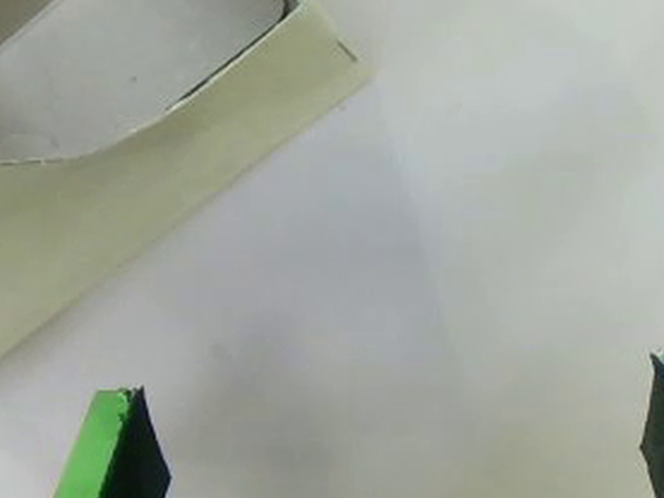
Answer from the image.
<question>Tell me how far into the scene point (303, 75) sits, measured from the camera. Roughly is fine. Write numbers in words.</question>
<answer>Twenty centimetres</answer>
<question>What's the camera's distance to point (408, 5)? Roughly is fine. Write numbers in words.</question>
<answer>Twenty-four centimetres</answer>
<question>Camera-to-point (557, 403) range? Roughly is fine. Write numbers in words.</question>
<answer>Twenty-three centimetres</answer>
